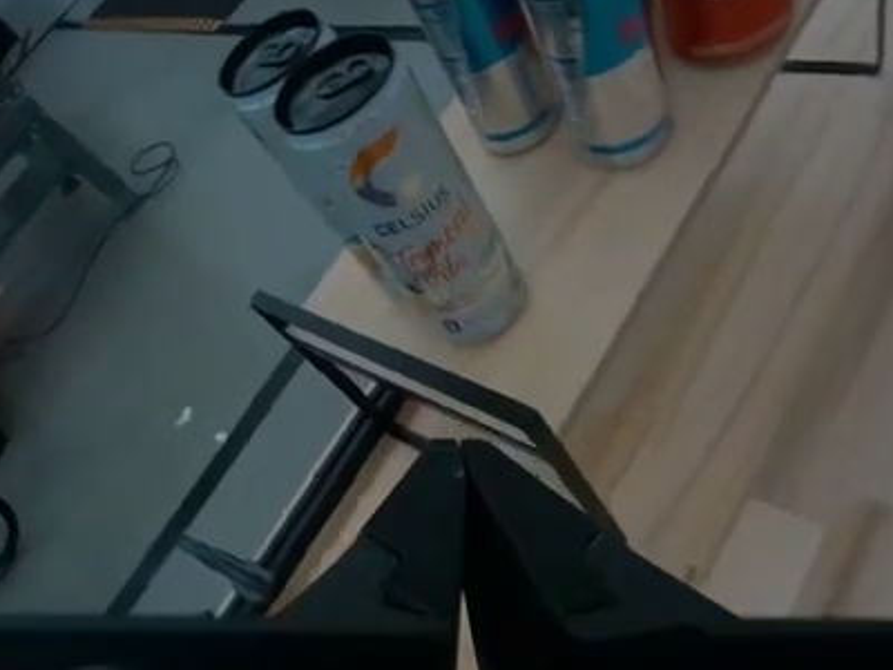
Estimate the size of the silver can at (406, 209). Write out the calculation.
Physical size ≈ 15.7 cm
Edge pixels: (319, 53), (480, 341)
Apparent size = √((480 − 319)² + (341 − 53)²) = 330 px
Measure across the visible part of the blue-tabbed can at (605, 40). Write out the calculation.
Physical size ≈ 4.9 cm
Edge pixels: (547, 62), (649, 24)
Apparent size = √((649 − 547)² + (62 − 24)²) = 109 px
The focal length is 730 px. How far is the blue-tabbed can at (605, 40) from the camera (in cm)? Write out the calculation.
Distance from the camera = focal length × physical size ÷ apparent size = 730 × 4.9 ÷ 109 = 32.8 cm
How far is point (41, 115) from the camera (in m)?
2.348
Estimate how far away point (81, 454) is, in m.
2.066
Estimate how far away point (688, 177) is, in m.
0.371
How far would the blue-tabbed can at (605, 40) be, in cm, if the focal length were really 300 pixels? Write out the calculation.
Distance from the camera = focal length × physical size ÷ apparent size = 300 × 4.9 ÷ 109 = 13.5 cm
